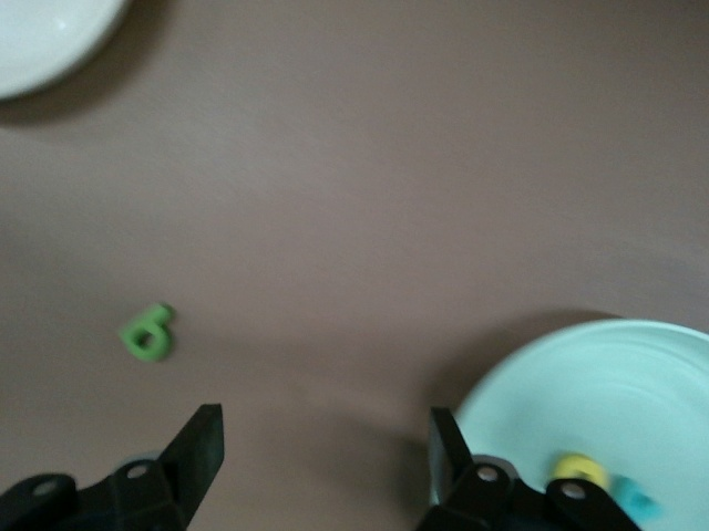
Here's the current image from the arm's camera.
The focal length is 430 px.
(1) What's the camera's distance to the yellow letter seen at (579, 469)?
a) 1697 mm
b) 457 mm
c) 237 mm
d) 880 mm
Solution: c
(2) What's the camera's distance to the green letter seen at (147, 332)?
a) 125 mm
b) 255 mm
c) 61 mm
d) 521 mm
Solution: b
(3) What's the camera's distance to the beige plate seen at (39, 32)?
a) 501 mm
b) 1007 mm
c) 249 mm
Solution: c
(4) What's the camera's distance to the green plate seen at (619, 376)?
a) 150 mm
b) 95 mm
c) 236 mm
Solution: c
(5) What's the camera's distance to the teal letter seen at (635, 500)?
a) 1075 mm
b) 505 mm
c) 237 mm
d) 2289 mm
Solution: c
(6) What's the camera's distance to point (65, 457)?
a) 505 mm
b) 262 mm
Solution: b
